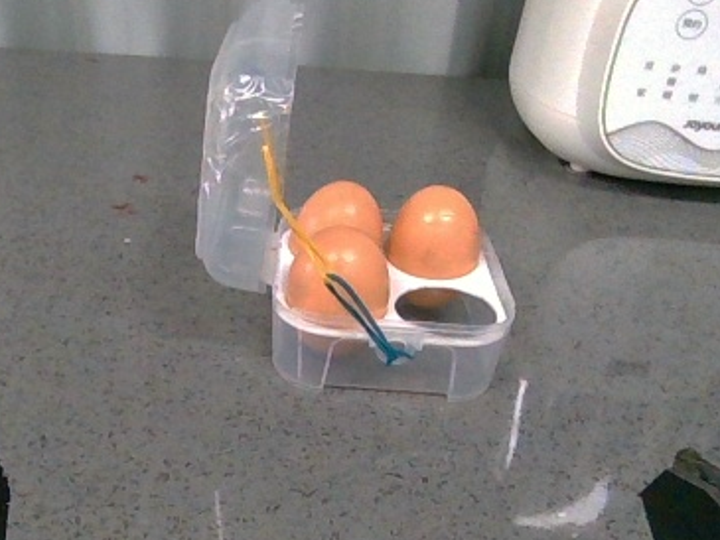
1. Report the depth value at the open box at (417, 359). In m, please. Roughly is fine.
0.32 m
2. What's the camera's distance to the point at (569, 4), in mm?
528 mm
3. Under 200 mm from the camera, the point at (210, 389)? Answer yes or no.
no
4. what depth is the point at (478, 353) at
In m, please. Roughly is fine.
0.32 m
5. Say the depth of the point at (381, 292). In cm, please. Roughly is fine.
31 cm
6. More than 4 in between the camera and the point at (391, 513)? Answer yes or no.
yes
